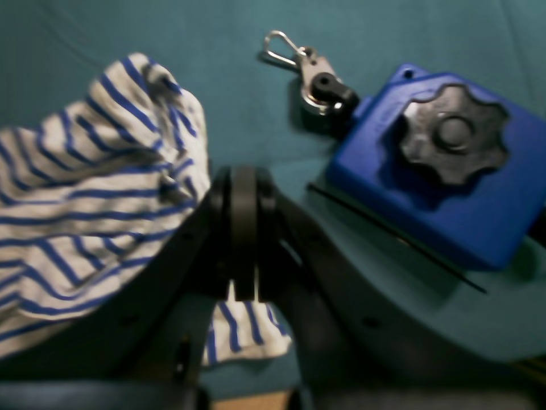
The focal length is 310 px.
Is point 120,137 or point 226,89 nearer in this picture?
point 120,137

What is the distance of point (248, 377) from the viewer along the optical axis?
0.23 meters

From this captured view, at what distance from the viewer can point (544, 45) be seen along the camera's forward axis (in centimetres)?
26.0

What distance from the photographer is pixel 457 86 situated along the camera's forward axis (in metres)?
0.20

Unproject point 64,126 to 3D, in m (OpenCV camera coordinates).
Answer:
(-0.146, -0.055, 0.207)

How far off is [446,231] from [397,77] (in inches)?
4.48

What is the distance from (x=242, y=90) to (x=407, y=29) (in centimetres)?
14.2

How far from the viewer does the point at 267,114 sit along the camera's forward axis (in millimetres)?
250

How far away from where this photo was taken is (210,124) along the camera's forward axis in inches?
9.74

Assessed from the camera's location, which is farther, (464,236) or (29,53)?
(29,53)

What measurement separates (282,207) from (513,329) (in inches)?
9.35

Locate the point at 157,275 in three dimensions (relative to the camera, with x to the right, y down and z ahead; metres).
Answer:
(-0.026, 0.015, 0.067)

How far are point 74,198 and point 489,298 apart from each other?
1.021 ft

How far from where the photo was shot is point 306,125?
9.81 inches

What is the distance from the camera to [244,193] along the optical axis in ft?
0.31

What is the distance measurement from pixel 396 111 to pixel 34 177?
0.859 feet

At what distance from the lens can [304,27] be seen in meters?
0.26

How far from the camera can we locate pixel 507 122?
0.19 m

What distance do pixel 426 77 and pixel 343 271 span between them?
200 millimetres

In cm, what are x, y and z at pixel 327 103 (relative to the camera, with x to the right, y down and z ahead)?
(3.9, -7.4, 23.1)

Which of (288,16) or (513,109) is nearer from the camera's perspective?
(513,109)
